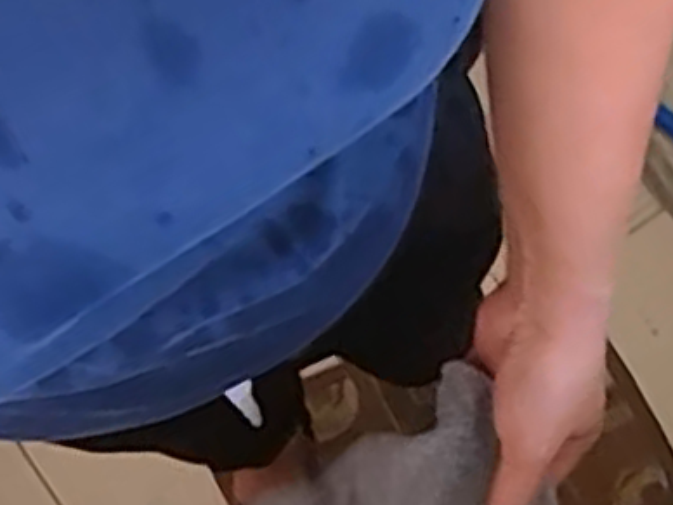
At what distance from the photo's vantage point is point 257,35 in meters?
0.234

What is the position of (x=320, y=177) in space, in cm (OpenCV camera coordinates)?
(-0.5, -2.4, 35.1)

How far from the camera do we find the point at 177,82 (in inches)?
9.31

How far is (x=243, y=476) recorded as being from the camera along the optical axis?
4.024ft

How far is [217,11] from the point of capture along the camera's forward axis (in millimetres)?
228

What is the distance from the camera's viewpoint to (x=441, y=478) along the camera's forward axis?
525 mm

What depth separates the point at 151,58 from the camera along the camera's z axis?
0.757ft

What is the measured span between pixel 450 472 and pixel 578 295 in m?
0.118

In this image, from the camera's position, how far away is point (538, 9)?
409mm

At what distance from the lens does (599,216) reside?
1.461 ft

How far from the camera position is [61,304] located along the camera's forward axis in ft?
0.886

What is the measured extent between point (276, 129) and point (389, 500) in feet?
1.094

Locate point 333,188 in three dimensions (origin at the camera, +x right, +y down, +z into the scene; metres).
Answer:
(0.000, -0.021, 0.356)

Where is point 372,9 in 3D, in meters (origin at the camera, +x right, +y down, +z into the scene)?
(0.008, -0.053, 0.243)

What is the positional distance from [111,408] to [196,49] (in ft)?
0.644

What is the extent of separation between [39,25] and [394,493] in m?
0.378
